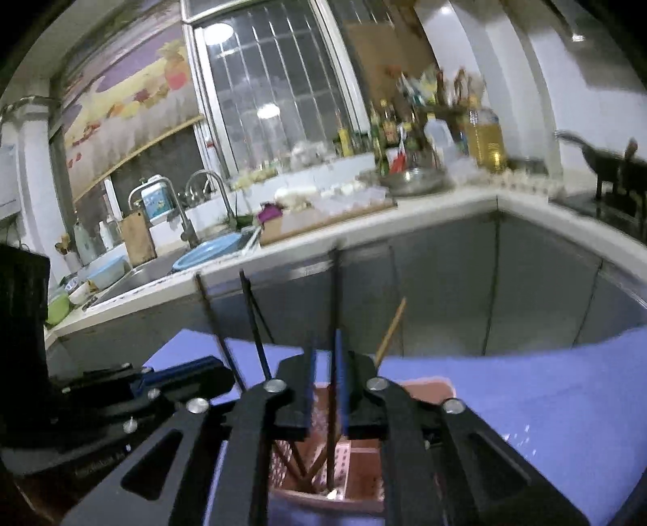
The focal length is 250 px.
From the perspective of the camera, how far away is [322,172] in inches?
39.69

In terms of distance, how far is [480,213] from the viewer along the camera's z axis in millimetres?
597

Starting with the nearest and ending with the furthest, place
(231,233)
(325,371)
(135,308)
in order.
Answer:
(325,371)
(135,308)
(231,233)

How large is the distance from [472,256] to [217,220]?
1027mm

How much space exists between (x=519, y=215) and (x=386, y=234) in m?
0.39

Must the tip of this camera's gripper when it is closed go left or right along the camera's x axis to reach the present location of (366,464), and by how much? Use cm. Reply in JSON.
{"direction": "right", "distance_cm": 3.3}

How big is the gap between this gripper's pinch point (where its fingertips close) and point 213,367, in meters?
0.07

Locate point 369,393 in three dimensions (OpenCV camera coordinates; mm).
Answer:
(15, 39, 76)

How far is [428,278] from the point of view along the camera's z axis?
2.196 ft

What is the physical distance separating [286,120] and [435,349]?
4.127 feet

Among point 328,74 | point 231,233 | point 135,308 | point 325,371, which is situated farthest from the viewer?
point 328,74

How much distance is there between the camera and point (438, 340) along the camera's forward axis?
2.551ft

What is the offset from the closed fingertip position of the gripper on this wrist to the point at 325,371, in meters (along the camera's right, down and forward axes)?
(-0.002, 0.108, 0.234)

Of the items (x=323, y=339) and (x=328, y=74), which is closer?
(x=323, y=339)

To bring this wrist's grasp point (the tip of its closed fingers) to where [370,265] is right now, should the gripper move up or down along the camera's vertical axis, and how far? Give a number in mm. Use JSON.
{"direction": "up", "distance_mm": 67}

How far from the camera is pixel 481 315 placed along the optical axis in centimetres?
76.2

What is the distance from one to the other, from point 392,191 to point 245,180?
65.7cm

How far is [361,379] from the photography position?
0.09 metres

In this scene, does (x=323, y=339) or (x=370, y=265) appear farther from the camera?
(x=323, y=339)

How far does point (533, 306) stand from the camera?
52.3 centimetres

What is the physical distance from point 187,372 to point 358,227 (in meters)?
0.52

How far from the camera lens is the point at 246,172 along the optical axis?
3.555 ft

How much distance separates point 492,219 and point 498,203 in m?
0.06

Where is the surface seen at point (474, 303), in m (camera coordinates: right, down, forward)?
(0.501, 0.088, 0.732)

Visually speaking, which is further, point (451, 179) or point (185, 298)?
point (451, 179)

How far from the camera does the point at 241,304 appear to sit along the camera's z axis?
64.1 centimetres

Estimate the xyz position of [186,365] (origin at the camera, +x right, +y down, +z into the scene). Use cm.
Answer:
(-8.3, 5.3, 12.5)
